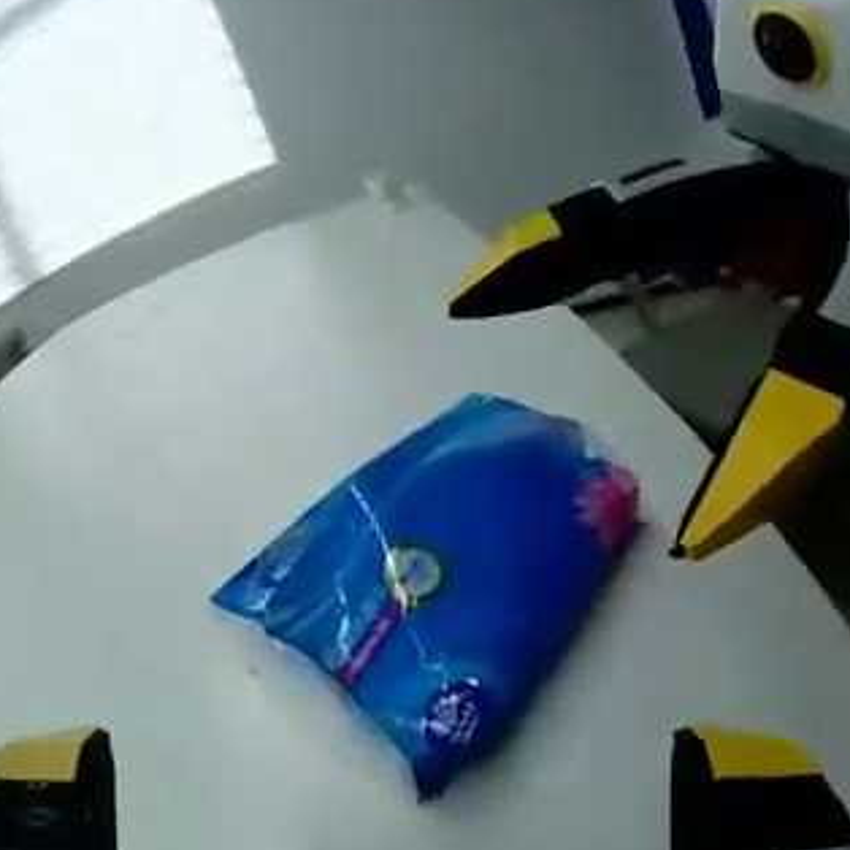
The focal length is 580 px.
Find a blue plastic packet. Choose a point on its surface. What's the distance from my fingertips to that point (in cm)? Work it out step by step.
Where the fingertips would meet: pixel (396, 693), depth ≈ 12.4 cm
Blue plastic packet: pixel (445, 572), depth ≈ 16.4 cm
Forward = object depth - fingertip depth = 16.4 - 12.4 = 4.0 cm
Right of the fingertips ≈ 1.3 cm
Down from the fingertips ≈ -2.1 cm
Straight-line distance = sqrt(forward^2 + right^2 + down^2) = sqrt(4.0^2 + 1.3^2 + (-2.1)^2) = 4.7 cm
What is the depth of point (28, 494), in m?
0.45
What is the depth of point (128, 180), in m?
1.75
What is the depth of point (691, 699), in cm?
14.7
